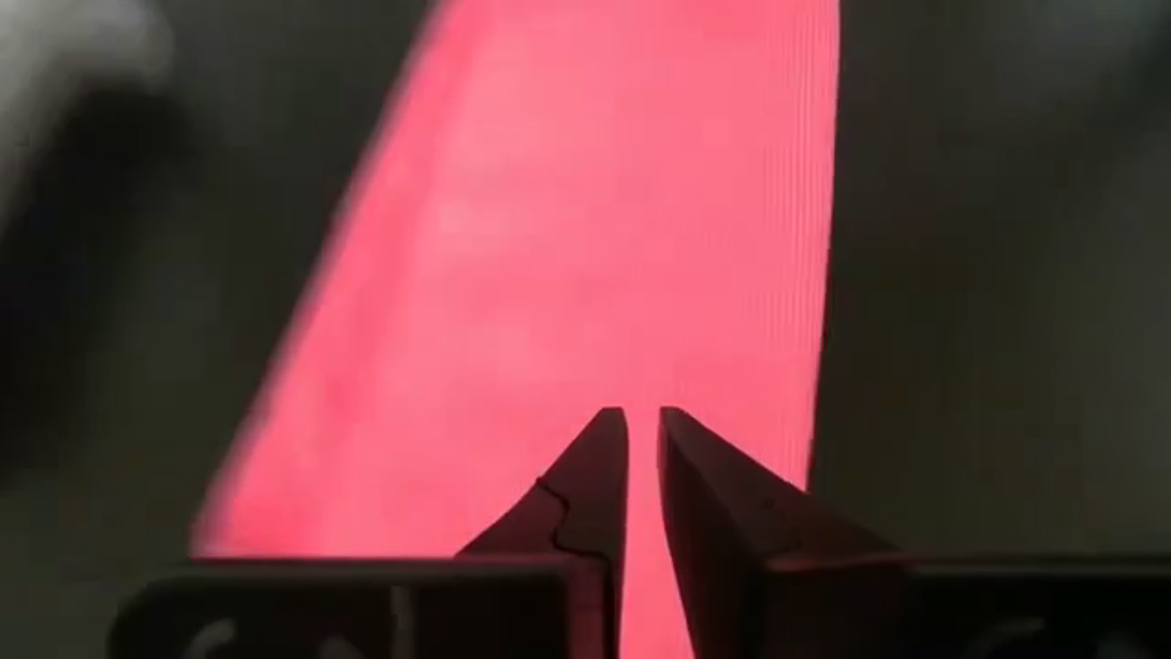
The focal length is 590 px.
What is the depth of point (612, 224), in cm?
20.6
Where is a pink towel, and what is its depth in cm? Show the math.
Pixel: (571, 271)
Endpoints: (334, 233), (817, 349)
Apparent size = sqrt((817 - 334)^2 + (349 - 233)^2) = 497 px
Actual size: about 16.8 cm
Distance from the camera = focal length * actual size / apparent size = 590 * 16.8 / 497 = 19.9 cm
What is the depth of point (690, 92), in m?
0.225
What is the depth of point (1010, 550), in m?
0.169
